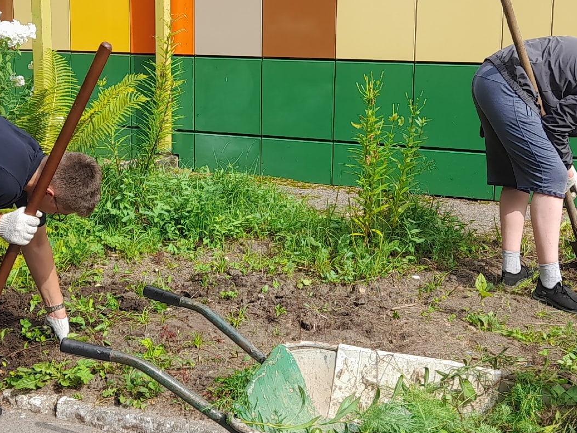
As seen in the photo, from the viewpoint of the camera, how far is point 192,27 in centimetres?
748

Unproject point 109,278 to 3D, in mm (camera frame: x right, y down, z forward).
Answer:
(-1000, 343, 5197)

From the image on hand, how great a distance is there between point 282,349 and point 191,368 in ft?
3.95

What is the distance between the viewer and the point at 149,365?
276cm

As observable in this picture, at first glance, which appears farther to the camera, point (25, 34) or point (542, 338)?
point (25, 34)

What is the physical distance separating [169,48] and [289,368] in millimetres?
4438

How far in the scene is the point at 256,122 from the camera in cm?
738

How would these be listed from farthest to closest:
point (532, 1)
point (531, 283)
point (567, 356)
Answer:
point (532, 1)
point (531, 283)
point (567, 356)

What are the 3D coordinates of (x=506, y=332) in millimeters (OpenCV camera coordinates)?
(1034, 548, 4530)

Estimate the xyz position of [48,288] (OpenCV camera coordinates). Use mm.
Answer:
(-1046, 314, 4060)

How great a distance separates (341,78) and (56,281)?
3.53 m

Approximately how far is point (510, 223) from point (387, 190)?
0.84m

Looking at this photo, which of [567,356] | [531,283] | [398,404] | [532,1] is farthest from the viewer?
[532,1]

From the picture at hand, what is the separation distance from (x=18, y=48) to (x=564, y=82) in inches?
183

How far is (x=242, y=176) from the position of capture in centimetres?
676

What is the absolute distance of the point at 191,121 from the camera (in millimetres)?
7615

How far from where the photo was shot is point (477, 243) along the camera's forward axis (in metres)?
5.74

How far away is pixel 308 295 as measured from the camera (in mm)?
5038

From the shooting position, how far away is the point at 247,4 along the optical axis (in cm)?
724

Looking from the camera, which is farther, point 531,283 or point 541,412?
point 531,283

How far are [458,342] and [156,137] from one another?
3317mm

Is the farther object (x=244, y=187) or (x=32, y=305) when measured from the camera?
(x=244, y=187)

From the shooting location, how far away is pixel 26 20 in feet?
26.6
